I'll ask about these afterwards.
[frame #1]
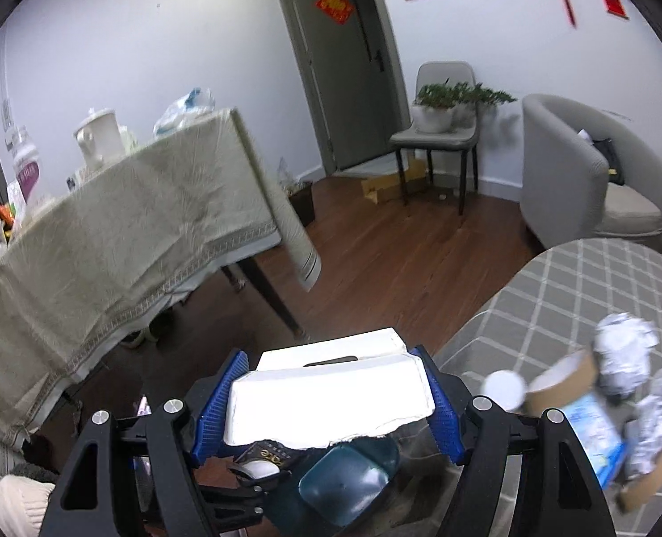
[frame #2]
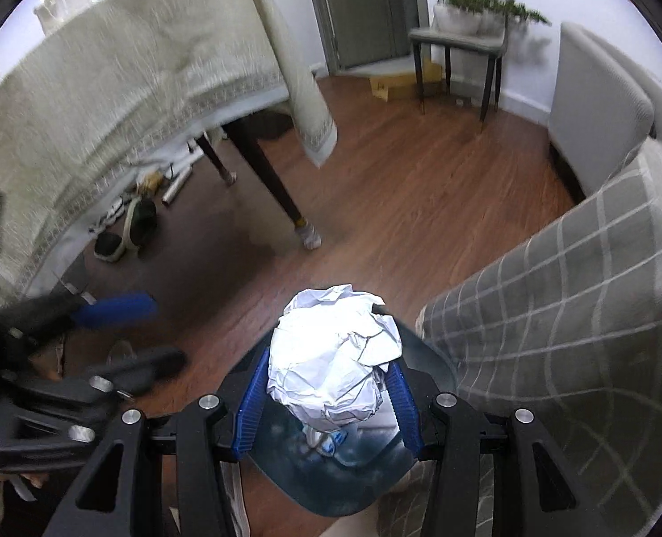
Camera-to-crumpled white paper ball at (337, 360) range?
~9.8 cm.

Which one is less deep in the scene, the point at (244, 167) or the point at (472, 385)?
The point at (472, 385).

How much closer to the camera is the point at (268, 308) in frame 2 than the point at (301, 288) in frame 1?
46.2 cm.

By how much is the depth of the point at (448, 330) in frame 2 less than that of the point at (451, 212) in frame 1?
105.7 cm.

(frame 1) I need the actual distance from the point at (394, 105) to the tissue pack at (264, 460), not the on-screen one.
~288.8 cm.

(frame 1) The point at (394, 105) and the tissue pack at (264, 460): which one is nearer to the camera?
The tissue pack at (264, 460).

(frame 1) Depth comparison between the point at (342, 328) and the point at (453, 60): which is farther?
The point at (453, 60).

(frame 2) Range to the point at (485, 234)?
~68.0 cm.

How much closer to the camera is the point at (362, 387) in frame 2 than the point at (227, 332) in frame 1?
90.6 cm.

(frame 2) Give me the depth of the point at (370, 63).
~183.3 cm.

